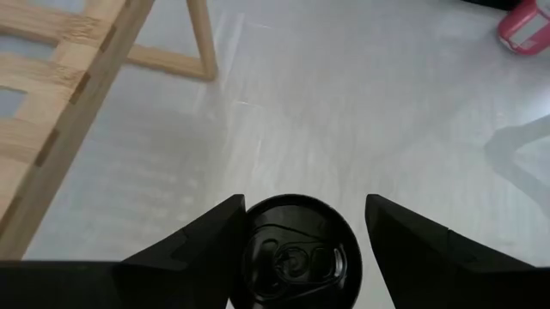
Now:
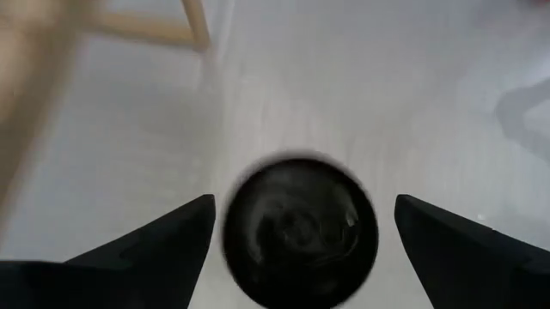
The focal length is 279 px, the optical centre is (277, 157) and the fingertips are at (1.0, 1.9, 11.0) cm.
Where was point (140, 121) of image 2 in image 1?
[145, 143]
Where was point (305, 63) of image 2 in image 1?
[305, 96]
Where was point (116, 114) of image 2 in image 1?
[123, 135]
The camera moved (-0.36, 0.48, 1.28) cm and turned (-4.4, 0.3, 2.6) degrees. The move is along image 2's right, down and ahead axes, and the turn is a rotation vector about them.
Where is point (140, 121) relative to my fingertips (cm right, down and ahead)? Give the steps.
In image 1: (145, 143)
Lens distortion: small
With the camera's turn undone = (145, 143) rotated by (4.4, -0.3, -2.6) degrees = (141, 127)
Parallax in y = 127 - 121 = 6 px, too small to triangulate
Depth by eye ≈ 26.6 cm
Right of the camera = (x - centre x) · depth / focal length = (140 - 277) · 26.6 / 279 = -13.1 cm
Down from the camera = (y - centre y) · depth / focal length = (121 - 157) · 26.6 / 279 = -3.4 cm
From the fingertips = (right, down, depth) - fingertips = (-13.1, -3.4, 26.6) - (1.0, 1.9, 11.0) = (-14.1, -5.3, 15.6) cm
Between the fingers? no
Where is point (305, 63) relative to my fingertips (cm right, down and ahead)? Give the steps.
In image 1: (305, 96)
Lens distortion: small
With the camera's turn undone = (305, 96) rotated by (4.4, -0.3, -2.6) degrees = (301, 72)
Parallax in y = 72 - 63 = 9 px, too small to triangulate
Depth by eye ≈ 29.7 cm
Right of the camera = (x - centre x) · depth / focal length = (305 - 277) · 29.7 / 279 = 3.0 cm
Down from the camera = (y - centre y) · depth / focal length = (63 - 157) · 29.7 / 279 = -10.0 cm
From the fingertips = (right, down, depth) - fingertips = (3.0, -10.0, 29.7) - (1.0, 1.9, 11.0) = (2.0, -11.9, 18.7) cm
Between the fingers? no
